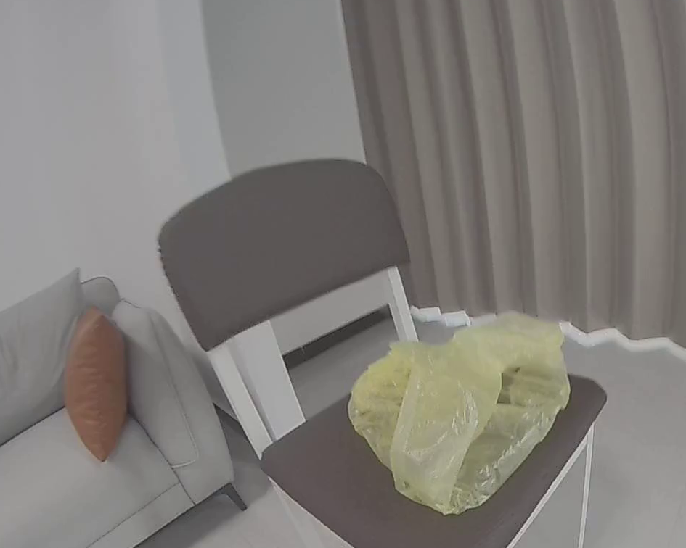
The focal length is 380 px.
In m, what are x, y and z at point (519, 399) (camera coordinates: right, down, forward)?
(0.209, 0.144, 0.398)

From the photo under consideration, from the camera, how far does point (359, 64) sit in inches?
86.27

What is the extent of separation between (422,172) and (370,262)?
58.32 inches

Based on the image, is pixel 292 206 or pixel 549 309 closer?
pixel 292 206

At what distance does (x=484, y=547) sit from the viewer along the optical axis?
253 mm

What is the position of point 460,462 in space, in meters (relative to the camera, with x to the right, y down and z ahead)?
(0.109, 0.179, 0.317)

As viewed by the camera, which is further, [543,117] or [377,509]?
[543,117]

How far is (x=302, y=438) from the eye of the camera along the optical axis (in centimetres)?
51.3

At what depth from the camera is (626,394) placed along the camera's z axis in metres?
0.972

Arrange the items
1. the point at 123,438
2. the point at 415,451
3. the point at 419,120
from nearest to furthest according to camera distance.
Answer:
1. the point at 415,451
2. the point at 123,438
3. the point at 419,120

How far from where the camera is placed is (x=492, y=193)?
5.531 feet

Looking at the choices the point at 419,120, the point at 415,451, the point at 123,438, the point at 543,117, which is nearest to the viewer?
the point at 415,451

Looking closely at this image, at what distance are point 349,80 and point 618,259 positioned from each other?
1730 millimetres

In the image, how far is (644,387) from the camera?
3.201 feet

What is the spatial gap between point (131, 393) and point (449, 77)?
70.12 inches

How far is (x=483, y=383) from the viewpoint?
0.366 m

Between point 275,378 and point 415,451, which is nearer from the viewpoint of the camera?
point 415,451

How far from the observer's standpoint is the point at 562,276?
153.6 centimetres

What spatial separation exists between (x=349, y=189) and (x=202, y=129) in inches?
24.92

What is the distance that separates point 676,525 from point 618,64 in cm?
151.1

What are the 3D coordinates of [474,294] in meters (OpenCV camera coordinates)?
(0.687, 0.092, 1.927)

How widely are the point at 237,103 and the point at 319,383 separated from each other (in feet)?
4.520

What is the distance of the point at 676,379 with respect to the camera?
3.144 feet
